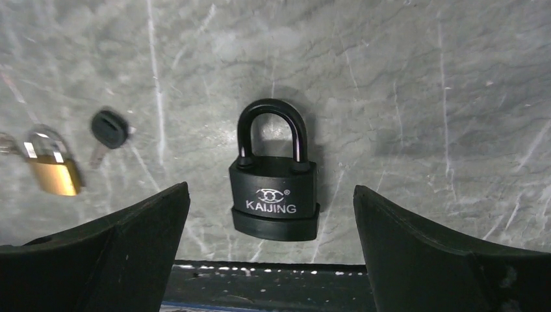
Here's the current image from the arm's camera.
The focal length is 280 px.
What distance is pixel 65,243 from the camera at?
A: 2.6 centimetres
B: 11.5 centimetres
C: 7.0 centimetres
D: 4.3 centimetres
C
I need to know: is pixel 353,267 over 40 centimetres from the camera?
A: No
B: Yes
A
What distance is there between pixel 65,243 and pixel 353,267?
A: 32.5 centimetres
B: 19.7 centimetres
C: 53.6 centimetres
B
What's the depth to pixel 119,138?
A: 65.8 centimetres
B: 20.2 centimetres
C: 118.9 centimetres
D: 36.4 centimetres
B
